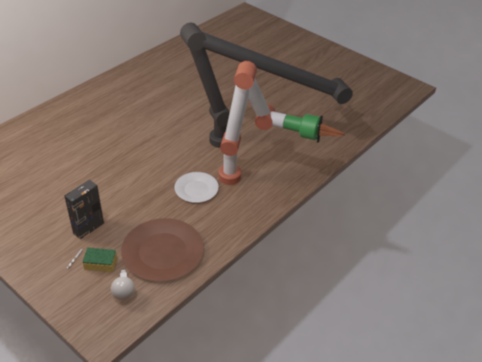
Question: dist the box located at 84,209 to point 262,56?
Answer: Approx. 0.74 metres

Question: depth of the box located at 84,209
Answer: Approx. 1.83 metres

Question: How far is point 138,244 from the sponge located at 99,259?
Answer: Approx. 0.14 metres

Question: From the camera, how far is the plate located at 196,187?
Answer: Approx. 2.07 metres

Question: What is the depth value of the ball located at 123,288?
Answer: Approx. 1.69 metres

Question: How far does the sponge located at 99,259 lie from the point of view of this shot?
Answer: Approx. 1.78 metres

Question: How far is the ball located at 123,288 to the plate located at 196,187?
Answer: Approx. 0.50 metres

Question: How far from the camera would you say point 205,195 is?
Answer: Approx. 2.04 metres

